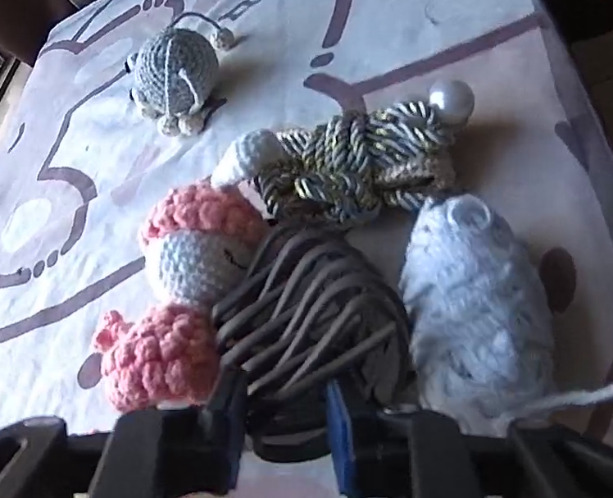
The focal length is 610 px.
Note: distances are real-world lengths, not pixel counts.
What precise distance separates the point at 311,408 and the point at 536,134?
15.8 centimetres

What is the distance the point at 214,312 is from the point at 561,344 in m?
0.124

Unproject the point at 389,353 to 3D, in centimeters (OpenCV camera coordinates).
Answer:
(2.2, 2.7, 15.9)

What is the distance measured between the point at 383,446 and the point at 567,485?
0.106 feet

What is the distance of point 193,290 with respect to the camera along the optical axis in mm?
233

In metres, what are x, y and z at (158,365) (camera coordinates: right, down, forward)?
(-0.051, 0.040, 0.203)

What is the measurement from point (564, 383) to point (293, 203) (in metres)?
0.125

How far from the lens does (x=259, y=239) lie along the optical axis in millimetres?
244

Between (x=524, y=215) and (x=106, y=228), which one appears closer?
(x=524, y=215)

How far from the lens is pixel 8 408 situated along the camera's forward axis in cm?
31.5

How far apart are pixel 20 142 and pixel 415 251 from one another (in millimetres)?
447

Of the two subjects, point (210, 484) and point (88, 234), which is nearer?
point (210, 484)

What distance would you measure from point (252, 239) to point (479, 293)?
10.7 centimetres

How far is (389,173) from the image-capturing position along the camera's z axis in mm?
234

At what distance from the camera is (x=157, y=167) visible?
348mm

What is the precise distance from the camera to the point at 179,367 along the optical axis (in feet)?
0.667

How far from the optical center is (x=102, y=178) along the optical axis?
1.269ft

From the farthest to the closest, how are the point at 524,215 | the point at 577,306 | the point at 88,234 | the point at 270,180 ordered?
the point at 88,234 > the point at 270,180 > the point at 524,215 > the point at 577,306

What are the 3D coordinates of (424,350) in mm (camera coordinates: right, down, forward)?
(32, 27, 160)

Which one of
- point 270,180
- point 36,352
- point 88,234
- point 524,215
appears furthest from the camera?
point 88,234

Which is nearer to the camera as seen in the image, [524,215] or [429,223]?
[429,223]

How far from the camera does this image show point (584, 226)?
206 millimetres

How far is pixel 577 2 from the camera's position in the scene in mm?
196
